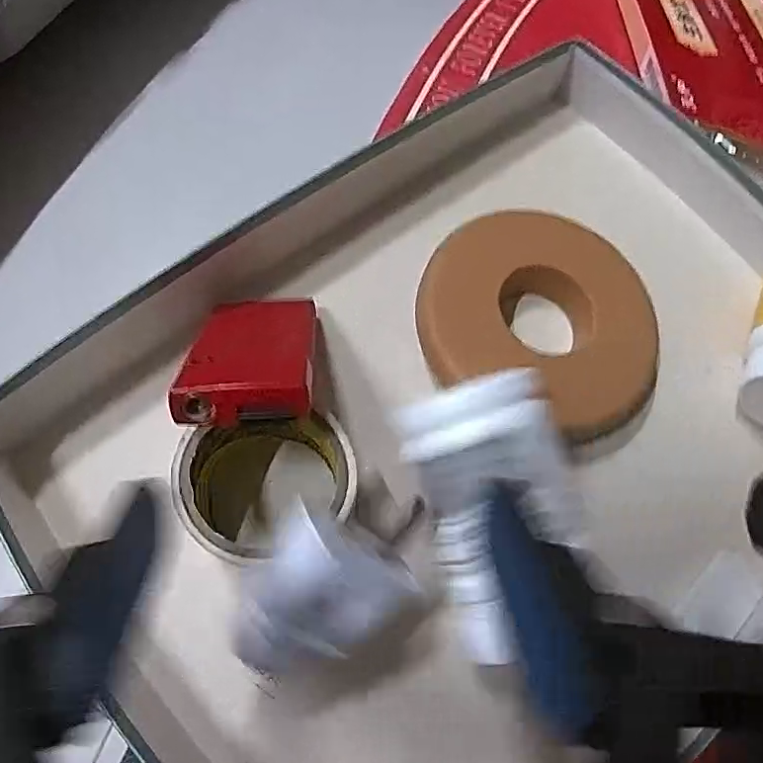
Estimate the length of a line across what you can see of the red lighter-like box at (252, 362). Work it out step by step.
True size: about 3.4 cm
Edge pixels: (182, 366), (314, 360)
Apparent size = sqrt((314 - 182)^2 + (366 - 360)^2) = 132 px
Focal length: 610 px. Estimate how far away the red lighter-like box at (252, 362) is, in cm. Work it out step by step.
Depth = focal length * true size / apparent size = 610 * 3.4 / 132 = 15.7 cm
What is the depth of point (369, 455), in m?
0.184
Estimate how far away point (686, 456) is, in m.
0.181
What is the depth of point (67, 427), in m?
0.187
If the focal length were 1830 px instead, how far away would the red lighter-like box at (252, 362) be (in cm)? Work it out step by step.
Depth = focal length * true size / apparent size = 1830 * 3.4 / 132 = 47.1 cm
